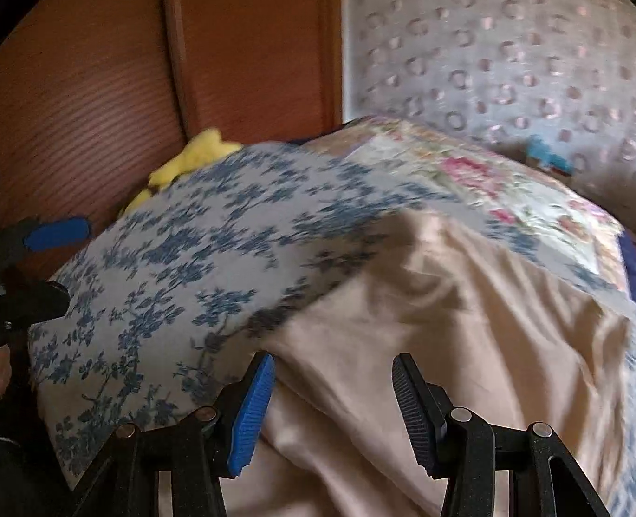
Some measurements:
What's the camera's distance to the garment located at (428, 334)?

~14.3 cm.

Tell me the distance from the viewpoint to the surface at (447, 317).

~14.4 cm.

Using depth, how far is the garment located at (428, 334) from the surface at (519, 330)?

~8.0 cm.

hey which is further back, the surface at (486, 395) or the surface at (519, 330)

The surface at (519, 330).

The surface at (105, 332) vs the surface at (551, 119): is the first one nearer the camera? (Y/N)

Y.

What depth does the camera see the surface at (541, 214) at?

~74.7 cm.

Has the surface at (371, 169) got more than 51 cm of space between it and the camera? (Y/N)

N.

